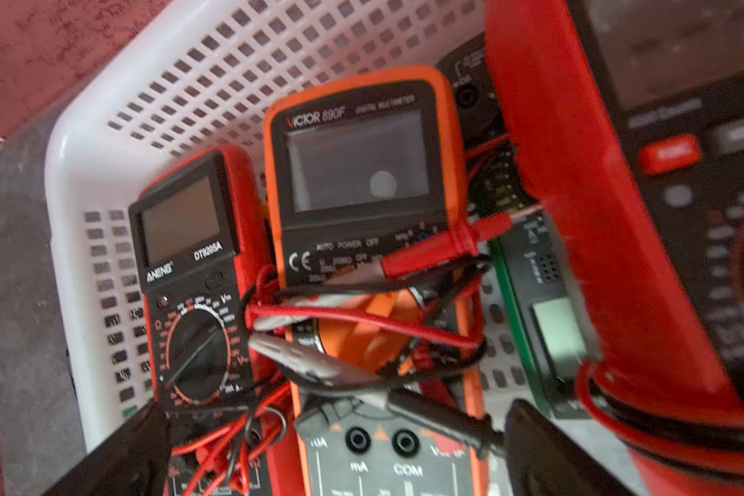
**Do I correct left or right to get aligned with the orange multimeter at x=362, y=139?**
Right.

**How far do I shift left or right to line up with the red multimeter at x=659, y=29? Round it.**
8cm to the right.

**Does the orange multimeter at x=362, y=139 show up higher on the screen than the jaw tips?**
Yes.

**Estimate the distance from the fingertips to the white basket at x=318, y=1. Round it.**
Around 16cm.

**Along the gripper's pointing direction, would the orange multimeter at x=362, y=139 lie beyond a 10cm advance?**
No.

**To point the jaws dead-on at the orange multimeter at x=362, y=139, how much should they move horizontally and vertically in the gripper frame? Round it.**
1cm to the right / 5cm up.

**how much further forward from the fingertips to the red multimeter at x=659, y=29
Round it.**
Around 4cm.

